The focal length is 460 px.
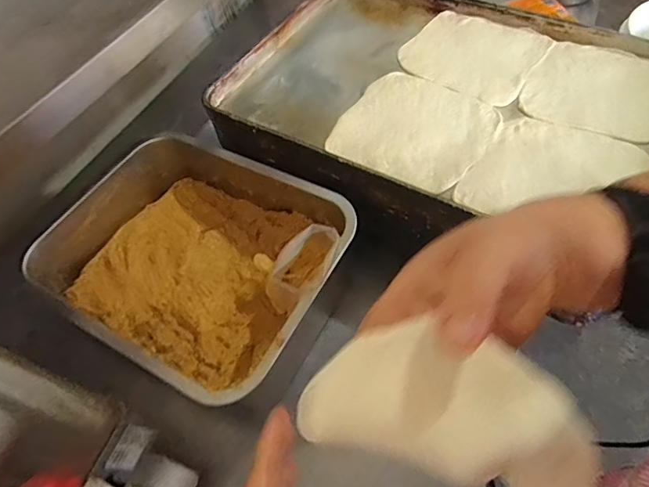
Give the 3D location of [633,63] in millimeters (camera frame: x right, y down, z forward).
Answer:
(457, -266, 605)

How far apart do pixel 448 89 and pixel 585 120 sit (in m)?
0.189

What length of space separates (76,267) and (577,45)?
2.517 feet

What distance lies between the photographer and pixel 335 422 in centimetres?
21.2

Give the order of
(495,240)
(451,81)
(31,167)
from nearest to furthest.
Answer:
(495,240) → (451,81) → (31,167)

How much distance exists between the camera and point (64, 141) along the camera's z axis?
0.855 m

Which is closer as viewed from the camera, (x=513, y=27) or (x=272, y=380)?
(x=272, y=380)

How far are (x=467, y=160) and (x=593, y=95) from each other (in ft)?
0.699

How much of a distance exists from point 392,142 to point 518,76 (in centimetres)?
22.0

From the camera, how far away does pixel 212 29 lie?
1078 mm

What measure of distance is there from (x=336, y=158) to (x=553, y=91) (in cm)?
32.2

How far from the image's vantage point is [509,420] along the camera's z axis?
0.604 feet

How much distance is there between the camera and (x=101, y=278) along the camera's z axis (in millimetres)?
631

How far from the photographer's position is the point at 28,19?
599mm

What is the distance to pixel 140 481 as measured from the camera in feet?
1.562

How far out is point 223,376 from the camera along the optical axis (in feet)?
1.774

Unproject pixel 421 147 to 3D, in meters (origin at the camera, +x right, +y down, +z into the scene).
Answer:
(0.129, -0.127, 0.579)

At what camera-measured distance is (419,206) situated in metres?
0.531

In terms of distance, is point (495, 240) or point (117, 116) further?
point (117, 116)

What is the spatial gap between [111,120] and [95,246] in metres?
0.405

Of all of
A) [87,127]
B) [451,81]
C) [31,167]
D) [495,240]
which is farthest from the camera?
[87,127]

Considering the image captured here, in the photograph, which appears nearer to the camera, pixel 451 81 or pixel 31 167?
pixel 451 81

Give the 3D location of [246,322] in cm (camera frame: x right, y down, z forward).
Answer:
(-9.5, 9.6, 60.7)
